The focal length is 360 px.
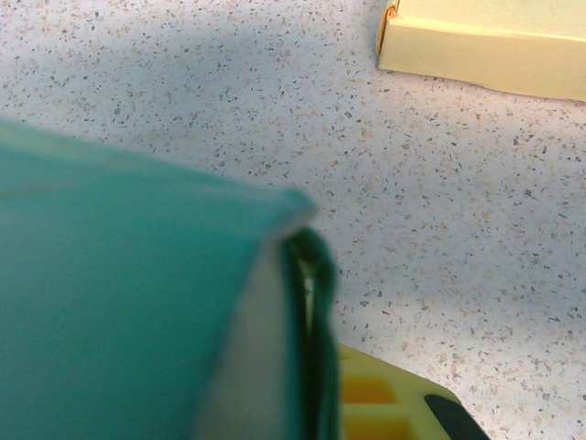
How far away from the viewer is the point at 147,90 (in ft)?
0.79

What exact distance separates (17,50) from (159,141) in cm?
14.1

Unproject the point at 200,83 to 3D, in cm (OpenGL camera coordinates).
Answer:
(-6.3, 9.3, -23.8)

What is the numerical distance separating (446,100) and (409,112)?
23mm

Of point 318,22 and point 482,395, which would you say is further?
point 318,22

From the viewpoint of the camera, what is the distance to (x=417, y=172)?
20.8 cm

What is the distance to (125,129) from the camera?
236 millimetres

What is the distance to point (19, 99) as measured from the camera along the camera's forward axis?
251mm

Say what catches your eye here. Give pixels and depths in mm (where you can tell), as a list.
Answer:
- paper box (137, 303)
- yellow box (485, 46): 187 mm

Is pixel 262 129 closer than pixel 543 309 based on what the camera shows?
No

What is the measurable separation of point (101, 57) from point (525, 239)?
29.7 cm

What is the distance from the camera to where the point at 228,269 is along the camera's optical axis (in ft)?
0.55

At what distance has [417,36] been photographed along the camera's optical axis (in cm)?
19.2

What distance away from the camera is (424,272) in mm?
195

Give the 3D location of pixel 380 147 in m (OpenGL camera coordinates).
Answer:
(0.051, 0.046, -0.214)

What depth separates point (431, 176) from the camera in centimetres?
20.7

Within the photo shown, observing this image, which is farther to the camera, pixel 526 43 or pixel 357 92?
pixel 357 92

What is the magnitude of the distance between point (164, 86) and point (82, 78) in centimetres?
6.2
